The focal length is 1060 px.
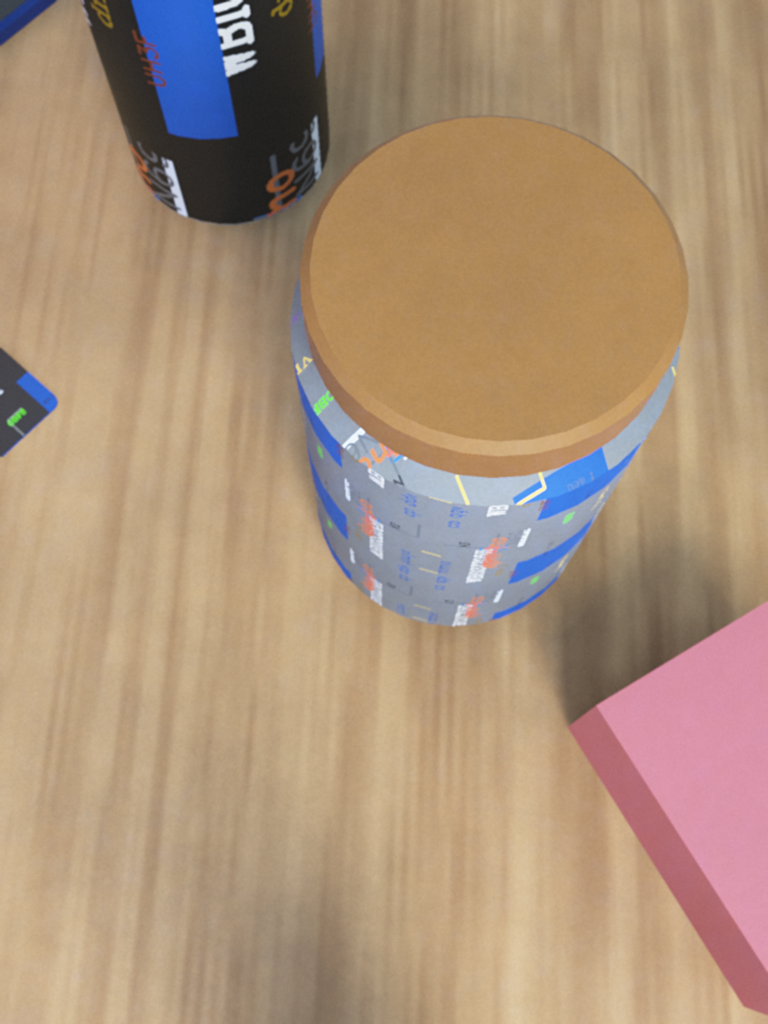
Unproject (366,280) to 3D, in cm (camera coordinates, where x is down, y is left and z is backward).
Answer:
(-4.3, 0.3, -19.7)

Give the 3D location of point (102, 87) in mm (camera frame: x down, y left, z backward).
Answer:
(-148, 98, -369)

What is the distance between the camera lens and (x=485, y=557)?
23.7 cm

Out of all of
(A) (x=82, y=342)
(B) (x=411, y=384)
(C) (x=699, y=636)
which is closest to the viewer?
(B) (x=411, y=384)

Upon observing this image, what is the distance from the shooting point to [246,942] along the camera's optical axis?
11.04 inches

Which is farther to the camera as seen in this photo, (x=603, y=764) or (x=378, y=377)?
(x=603, y=764)

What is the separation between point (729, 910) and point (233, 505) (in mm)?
174

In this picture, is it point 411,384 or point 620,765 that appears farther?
point 620,765

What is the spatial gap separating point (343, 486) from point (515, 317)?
0.058m

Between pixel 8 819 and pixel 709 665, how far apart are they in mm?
192

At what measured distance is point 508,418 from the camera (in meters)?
0.188

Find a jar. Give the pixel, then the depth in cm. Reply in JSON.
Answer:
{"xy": [480, 357], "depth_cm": 19.2}

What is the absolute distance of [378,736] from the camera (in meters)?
0.298

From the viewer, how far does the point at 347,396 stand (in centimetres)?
19.3

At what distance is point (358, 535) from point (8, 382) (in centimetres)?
14.3

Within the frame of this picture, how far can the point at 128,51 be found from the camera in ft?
0.917

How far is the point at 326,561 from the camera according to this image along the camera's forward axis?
12.38 inches

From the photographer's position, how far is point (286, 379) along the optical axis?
0.334 metres
